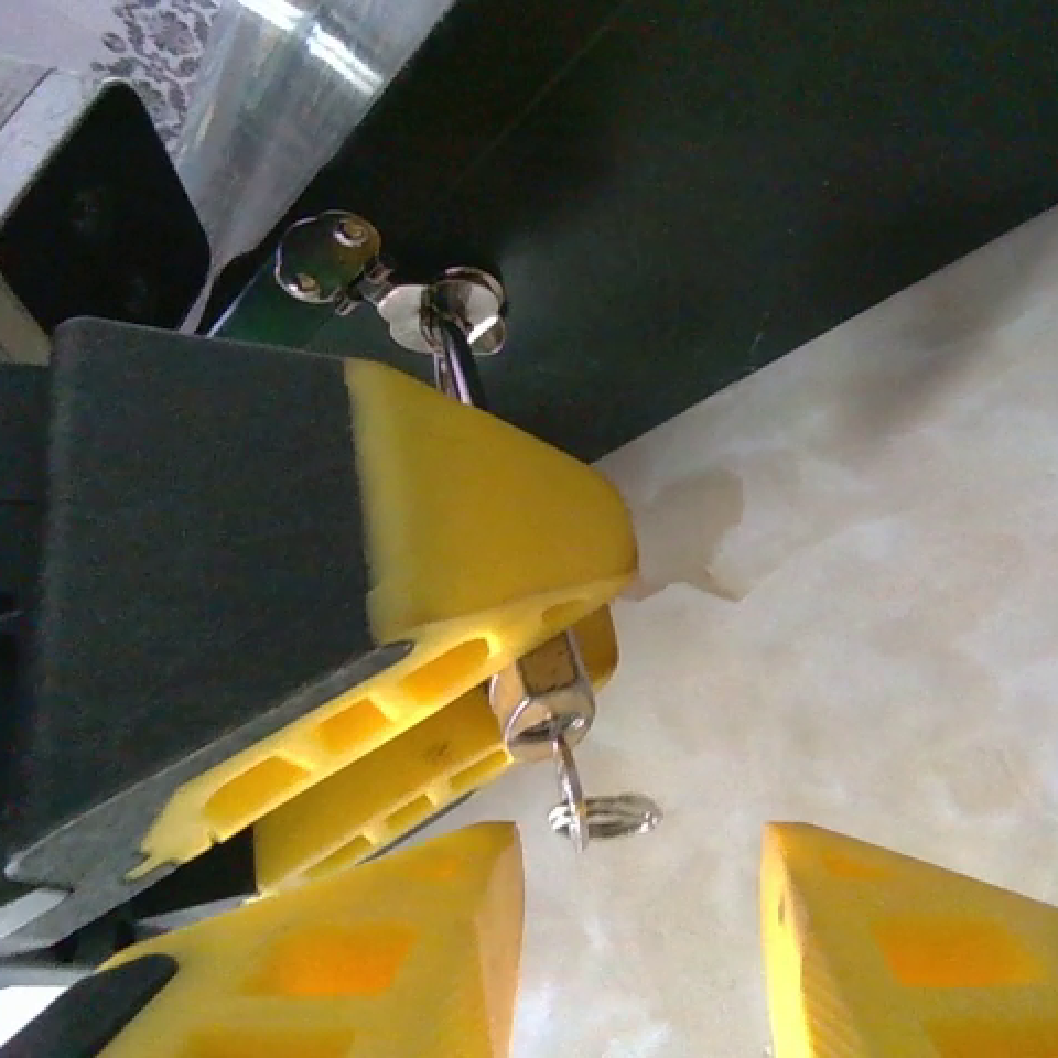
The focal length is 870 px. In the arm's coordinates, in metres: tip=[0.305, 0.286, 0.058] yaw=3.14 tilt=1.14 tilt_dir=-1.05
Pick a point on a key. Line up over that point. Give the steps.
Key: pixel (549, 713)
Spot straight below the gripper: (886, 886)
Gap right in the image ≈ -0.017 m
Gap up in the image ≈ 0.020 m
Image right, in the arm's axes = (cos(yaw), sin(yaw)) = (cos(3.14), sin(3.14)) = (-1.000, 0.002)
Image up, in the arm's axes = (-sin(yaw), cos(yaw)) = (-0.002, -1.000)
Move = gap right · image right + gap up · image up = -0.017 · (-1.000, 0.002) + 0.020 · (-0.002, -1.000) = (0.017, -0.020) m
New position = tip + move = (0.305, 0.286) + (0.017, -0.020) = (0.322, 0.266) m
Distance to move = √(0.017² + (-0.020)²) = 0.026 m
Lined up already (within 0.02 m)? 0.026 ≥ 0.02, so no
